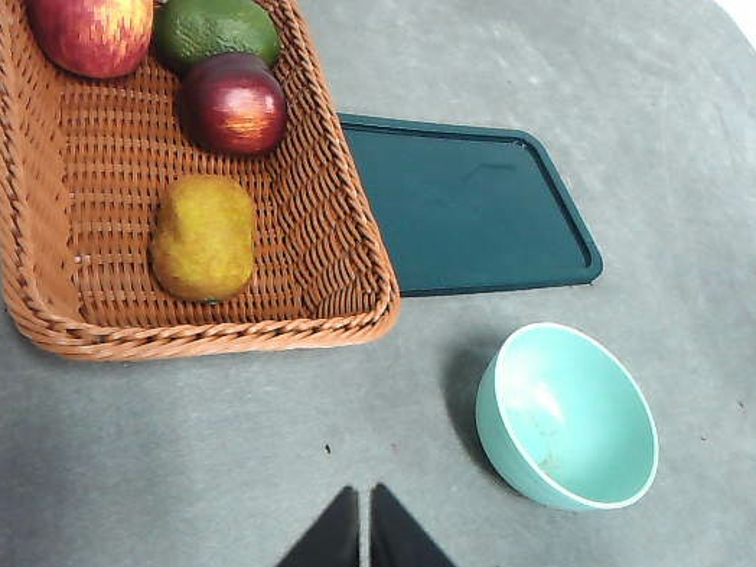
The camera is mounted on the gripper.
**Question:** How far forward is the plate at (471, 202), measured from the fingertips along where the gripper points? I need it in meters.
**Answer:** Along the gripper's pointing direction, the plate at (471, 202) lies ahead of the fingertips by 0.440 m.

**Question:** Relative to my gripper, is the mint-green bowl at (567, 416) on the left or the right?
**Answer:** To reach the mint-green bowl at (567, 416), the hand has to go right.

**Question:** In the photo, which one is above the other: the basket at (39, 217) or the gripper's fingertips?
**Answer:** The basket at (39, 217) appears above the gripper's fingertips in the photo.

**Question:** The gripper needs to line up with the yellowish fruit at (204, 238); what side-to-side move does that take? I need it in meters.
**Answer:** Centering the tool tip on the yellowish fruit at (204, 238) calls for a sideways translation of 0.084 m to the left.

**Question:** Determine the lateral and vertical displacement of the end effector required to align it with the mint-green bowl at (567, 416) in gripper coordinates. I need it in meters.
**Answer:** To line the gripper up with the mint-green bowl at (567, 416) in its own frame, it should move 0.140 m to the right and 0.134 m down.

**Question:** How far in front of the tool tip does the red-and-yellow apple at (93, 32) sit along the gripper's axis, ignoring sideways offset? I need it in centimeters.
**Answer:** The axial distance from the jaws to the red-and-yellow apple at (93, 32) is 30.7 cm.

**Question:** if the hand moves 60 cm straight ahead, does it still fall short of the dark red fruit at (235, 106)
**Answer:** no

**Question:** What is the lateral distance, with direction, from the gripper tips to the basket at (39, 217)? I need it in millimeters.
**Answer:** The lateral offset of the basket at (39, 217) from the gripper fingertips is 159 mm to the left.

